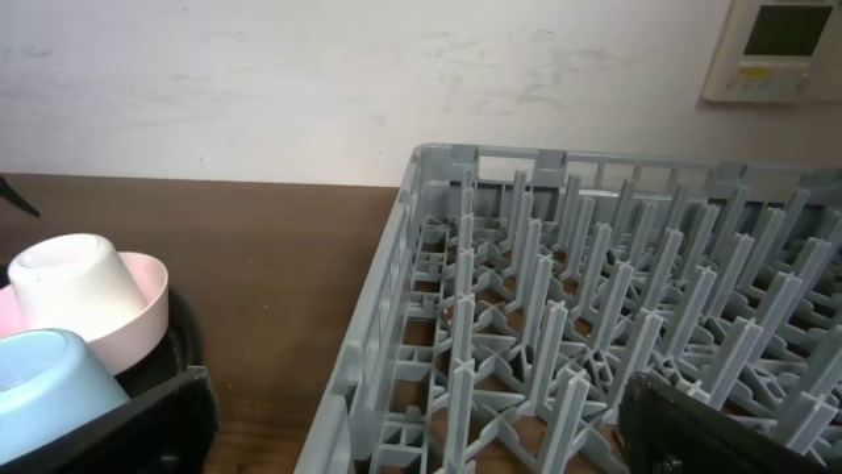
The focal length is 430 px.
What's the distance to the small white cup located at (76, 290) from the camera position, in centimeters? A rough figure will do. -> 28
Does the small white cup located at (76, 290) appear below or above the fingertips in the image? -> above
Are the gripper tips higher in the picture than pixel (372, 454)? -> yes
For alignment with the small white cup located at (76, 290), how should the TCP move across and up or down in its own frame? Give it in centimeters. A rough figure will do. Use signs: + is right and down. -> -22, 8
